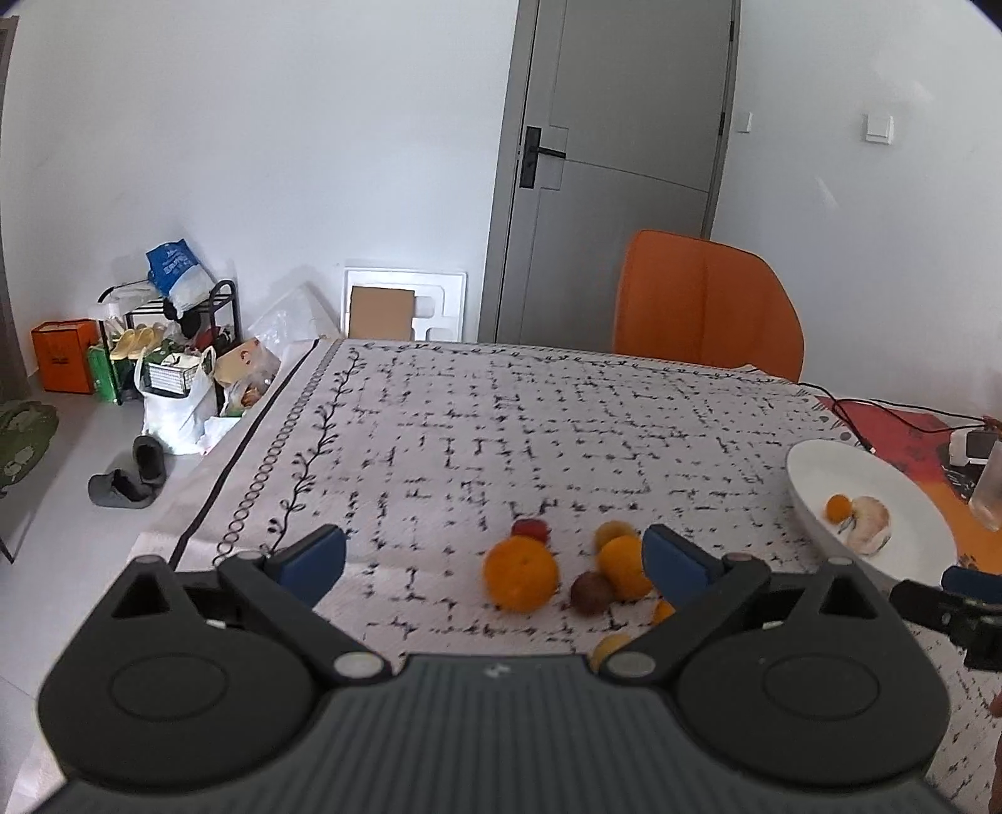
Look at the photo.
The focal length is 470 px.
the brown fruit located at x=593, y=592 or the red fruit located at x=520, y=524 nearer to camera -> Should be the brown fruit.
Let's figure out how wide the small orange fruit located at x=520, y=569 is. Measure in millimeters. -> Somewhere near 40 millimetres.
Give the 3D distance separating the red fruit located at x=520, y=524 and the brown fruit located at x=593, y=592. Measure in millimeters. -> They're about 66 millimetres apart.
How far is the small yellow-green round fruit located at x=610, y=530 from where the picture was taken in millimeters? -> Looks like 288 millimetres.
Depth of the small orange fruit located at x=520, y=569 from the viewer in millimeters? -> The small orange fruit located at x=520, y=569 sits about 237 millimetres away.
